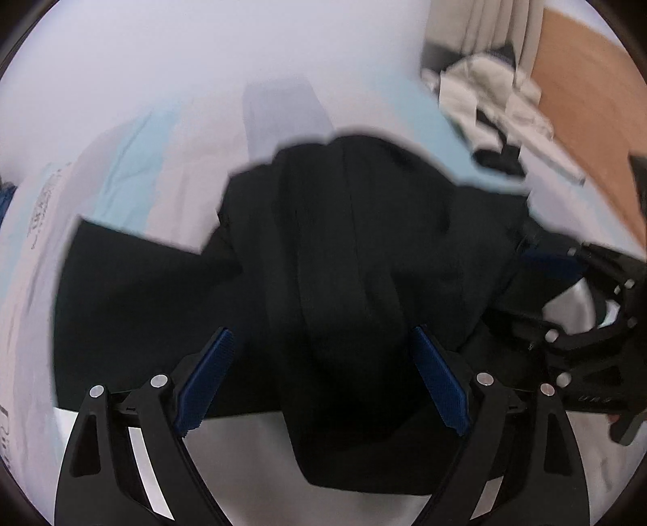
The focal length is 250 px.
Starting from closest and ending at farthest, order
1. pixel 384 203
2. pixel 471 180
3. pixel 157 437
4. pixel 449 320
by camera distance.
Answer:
pixel 157 437
pixel 449 320
pixel 384 203
pixel 471 180

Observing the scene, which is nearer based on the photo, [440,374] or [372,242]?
[440,374]

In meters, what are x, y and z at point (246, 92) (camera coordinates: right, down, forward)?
(-0.165, -0.368, 0.422)

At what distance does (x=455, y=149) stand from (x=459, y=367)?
421 millimetres

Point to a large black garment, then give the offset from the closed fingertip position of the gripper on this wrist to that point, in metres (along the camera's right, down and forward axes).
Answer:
(343, 259), offset (0.010, -0.037, -0.006)

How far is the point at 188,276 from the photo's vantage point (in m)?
0.130

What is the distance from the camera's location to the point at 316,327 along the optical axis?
112 mm

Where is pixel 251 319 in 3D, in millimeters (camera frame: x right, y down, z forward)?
(-39, 31, 130)

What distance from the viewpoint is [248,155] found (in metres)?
0.311

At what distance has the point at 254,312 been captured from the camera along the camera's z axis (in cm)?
13.1

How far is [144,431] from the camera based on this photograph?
38 mm

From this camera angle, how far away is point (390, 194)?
0.493 ft

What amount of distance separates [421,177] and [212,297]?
0.163m

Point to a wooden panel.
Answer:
[586,101]

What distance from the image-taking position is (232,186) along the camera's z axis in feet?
0.567

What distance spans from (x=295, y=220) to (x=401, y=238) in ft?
0.202

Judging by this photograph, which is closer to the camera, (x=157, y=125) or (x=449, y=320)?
(x=449, y=320)

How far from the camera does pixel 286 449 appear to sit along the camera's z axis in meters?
0.118

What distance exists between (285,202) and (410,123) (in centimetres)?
37.8
